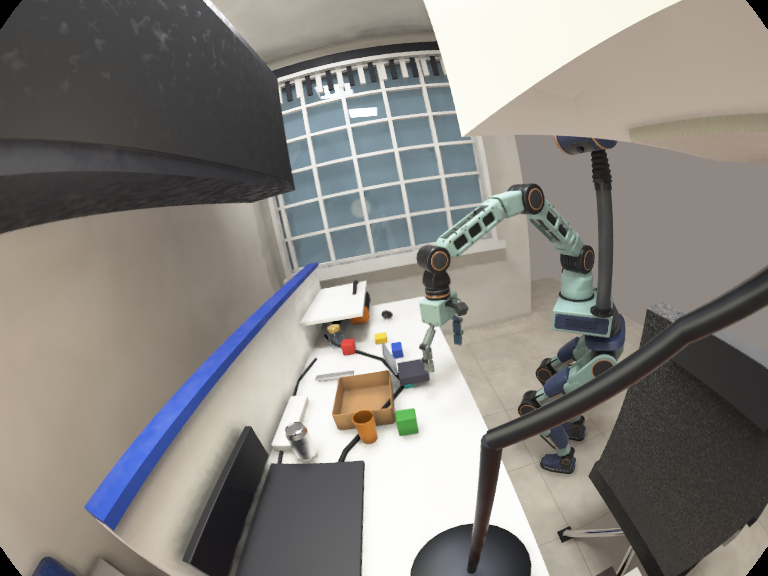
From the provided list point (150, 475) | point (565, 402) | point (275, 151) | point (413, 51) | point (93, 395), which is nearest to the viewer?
point (565, 402)

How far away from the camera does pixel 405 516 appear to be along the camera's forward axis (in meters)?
0.41

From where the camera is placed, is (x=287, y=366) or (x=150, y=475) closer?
(x=150, y=475)

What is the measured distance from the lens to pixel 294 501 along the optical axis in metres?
0.45

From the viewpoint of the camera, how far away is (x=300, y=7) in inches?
47.08

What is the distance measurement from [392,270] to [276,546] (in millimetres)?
2216

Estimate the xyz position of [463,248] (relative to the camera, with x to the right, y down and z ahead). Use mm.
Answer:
(194, -96, 658)

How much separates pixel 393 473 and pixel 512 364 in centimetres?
173.1

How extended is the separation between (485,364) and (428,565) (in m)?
1.89

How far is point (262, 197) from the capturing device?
4.470ft

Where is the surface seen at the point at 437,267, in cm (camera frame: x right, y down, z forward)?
(12.5, -4.8, 64.1)

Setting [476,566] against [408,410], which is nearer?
[476,566]

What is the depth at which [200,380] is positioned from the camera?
435mm

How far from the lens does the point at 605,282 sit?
2.225 feet

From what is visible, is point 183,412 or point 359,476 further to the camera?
point 359,476

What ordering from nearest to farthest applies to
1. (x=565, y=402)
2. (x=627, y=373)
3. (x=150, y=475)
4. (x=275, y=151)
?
1. (x=627, y=373)
2. (x=565, y=402)
3. (x=150, y=475)
4. (x=275, y=151)

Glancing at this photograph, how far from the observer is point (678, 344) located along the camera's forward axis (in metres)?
0.08

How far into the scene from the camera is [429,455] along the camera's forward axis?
0.55 m

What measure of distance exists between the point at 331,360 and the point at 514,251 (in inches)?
81.53

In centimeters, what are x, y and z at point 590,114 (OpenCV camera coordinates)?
(4.8, -4.0, 4.3)

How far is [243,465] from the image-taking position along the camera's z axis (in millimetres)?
430

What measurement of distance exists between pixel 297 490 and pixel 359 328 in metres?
0.87

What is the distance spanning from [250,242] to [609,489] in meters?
2.44
